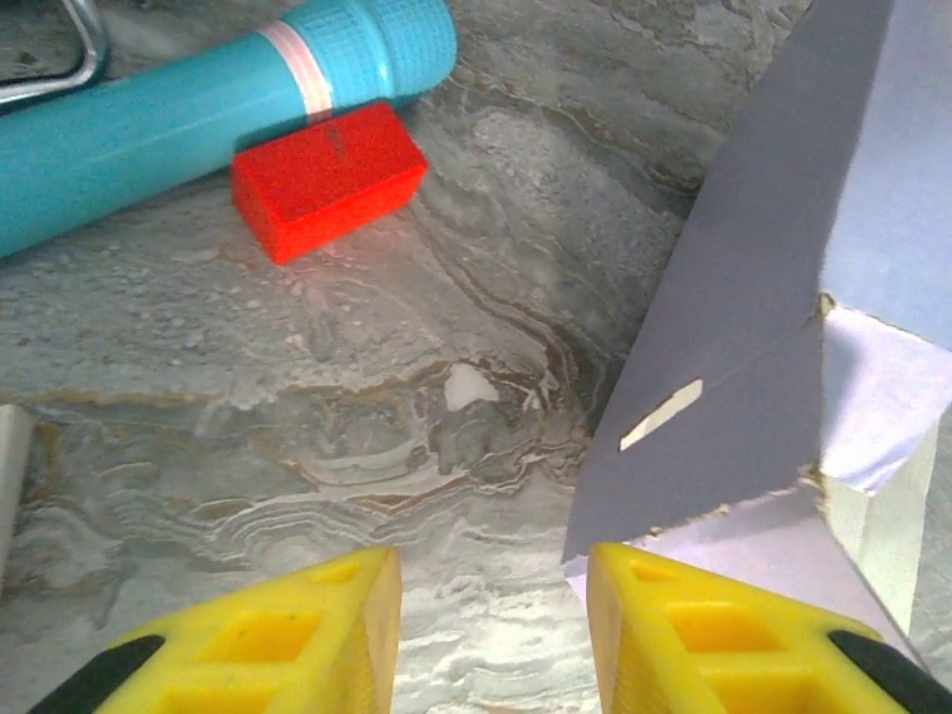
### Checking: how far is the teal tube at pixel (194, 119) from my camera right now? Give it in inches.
7 inches or so.

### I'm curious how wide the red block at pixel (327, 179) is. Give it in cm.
I'd put it at 4 centimeters.

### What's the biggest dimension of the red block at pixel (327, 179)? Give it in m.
Roughly 0.06 meters at its longest.

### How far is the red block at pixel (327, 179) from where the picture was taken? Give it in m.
0.19 meters or so.

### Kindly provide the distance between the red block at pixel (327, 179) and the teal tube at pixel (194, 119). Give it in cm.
The distance is about 4 centimeters.

